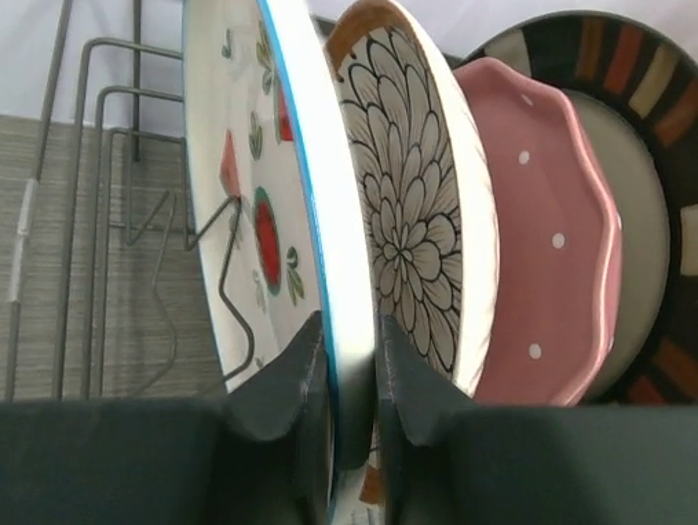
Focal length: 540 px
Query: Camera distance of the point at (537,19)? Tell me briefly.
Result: Looks like 25.1 centimetres.
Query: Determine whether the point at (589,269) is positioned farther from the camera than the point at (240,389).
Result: yes
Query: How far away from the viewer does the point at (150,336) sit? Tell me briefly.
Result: Somewhere near 29.1 centimetres.
